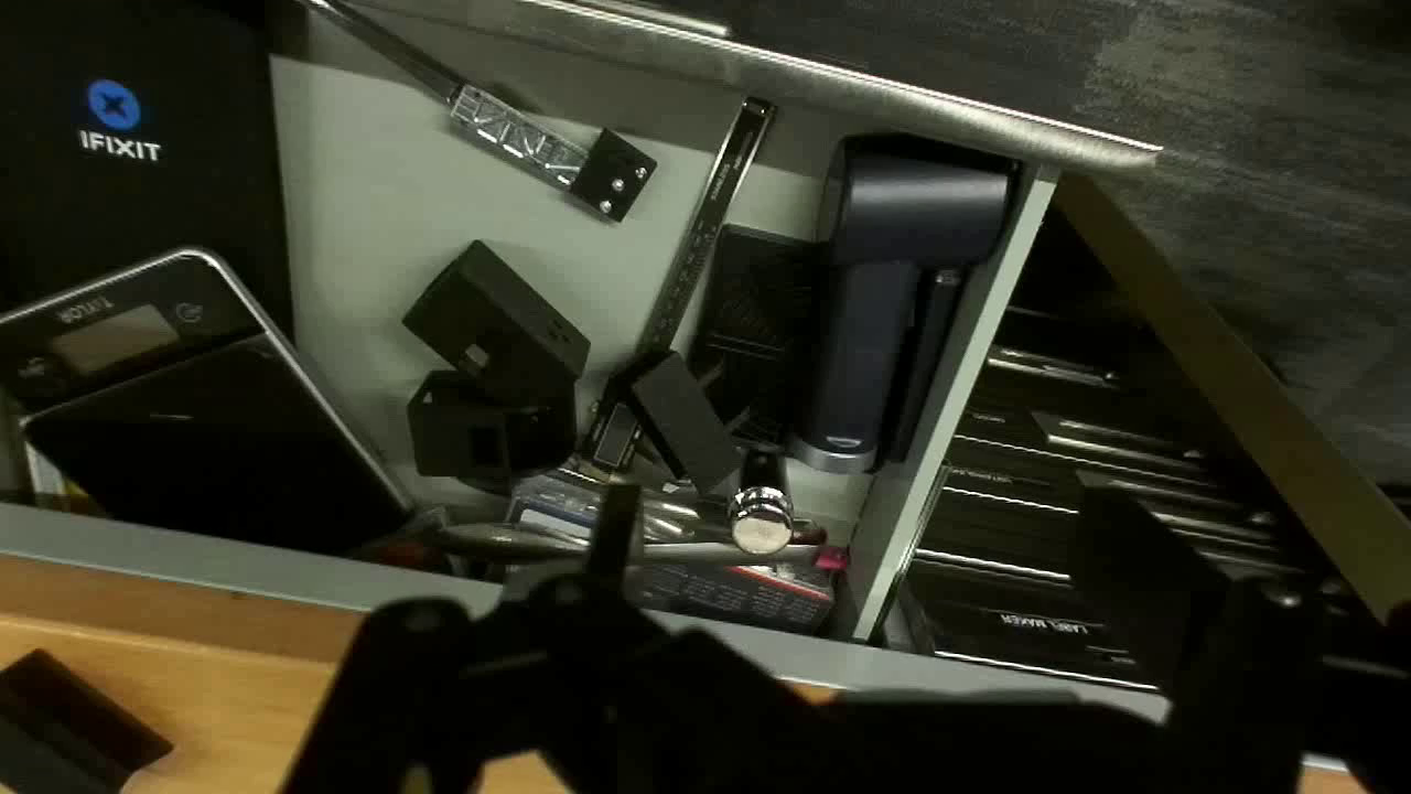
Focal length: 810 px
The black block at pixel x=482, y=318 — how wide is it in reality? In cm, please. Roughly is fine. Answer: 6 cm
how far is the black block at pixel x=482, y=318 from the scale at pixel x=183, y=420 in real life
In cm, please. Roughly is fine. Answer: 18 cm
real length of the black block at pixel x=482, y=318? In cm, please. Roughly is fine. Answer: 8 cm
